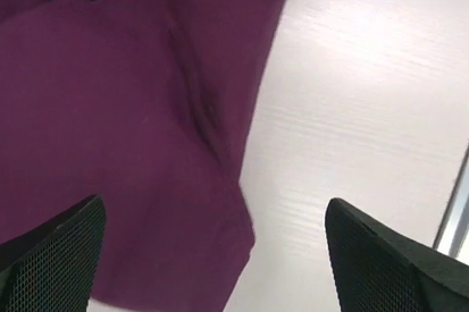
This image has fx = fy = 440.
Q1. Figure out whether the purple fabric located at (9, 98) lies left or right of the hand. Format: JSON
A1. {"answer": "left"}

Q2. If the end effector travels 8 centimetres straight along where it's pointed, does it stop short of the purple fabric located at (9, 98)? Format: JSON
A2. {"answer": true}

